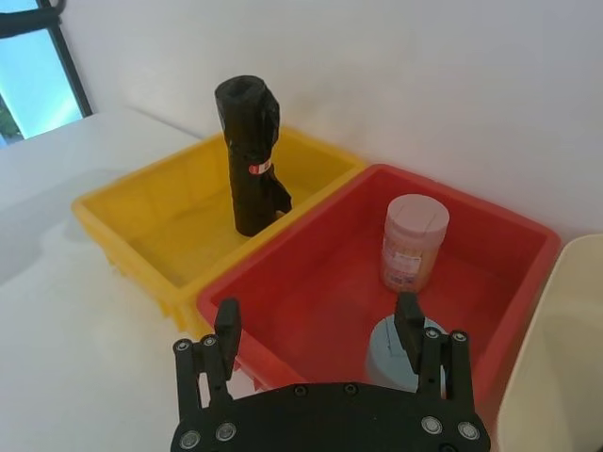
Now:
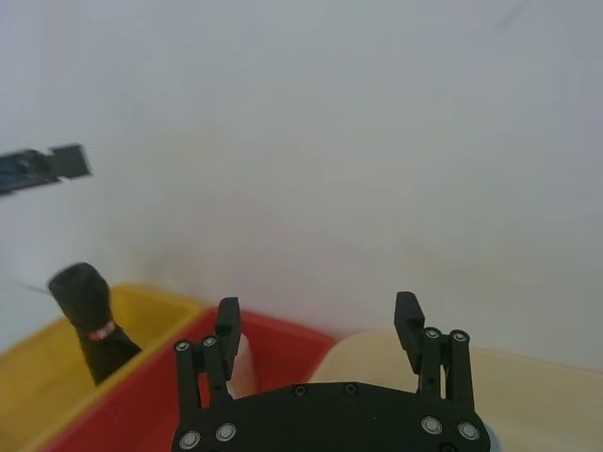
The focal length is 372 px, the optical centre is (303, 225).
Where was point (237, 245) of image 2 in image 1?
[445, 90]
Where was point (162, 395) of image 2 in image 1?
[320, 252]
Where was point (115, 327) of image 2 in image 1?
[271, 164]
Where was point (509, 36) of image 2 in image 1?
out of view
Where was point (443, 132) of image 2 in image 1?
out of view
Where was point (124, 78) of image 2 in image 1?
out of view
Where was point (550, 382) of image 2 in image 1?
out of view
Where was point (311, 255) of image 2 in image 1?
[564, 120]
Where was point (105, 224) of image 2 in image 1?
[252, 39]
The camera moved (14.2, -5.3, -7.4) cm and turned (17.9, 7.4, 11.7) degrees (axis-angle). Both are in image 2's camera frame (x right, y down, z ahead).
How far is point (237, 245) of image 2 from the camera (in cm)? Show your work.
Match in image 1: (445, 90)
Lens distortion: small
Without the rotation = (445, 90) rotated by (-17.9, -7.4, -11.7) degrees = (369, 195)
Disparity in x = 369 - 237 = 132 px
Pixels from centre = 369 - 303 = 66 px
Depth = (focal length * move right - pixels from centre * move ahead) / disparity = (372 * 14.2 - 66 * (-7.4)) / 132 = (5282.4 - (-488.4)) / 132 = 5770.8 / 132 = 43.7 cm
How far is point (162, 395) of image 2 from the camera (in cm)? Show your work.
Match in image 1: (320, 252)
Lens distortion: small
Without the rotation = (320, 252) rotated by (-17.9, -7.4, -11.7) degrees = (289, 376)
Disparity in x = 289 - 162 = 127 px
Pixels from centre = 289 - 303 = -14 px
Depth = (focal length * move right - pixels from centre * move ahead) / disparity = (372 * 14.2 - (-14) * (-7.4)) / 127 = (5282.4 - 103.6) / 127 = 5178.8 / 127 = 40.8 cm
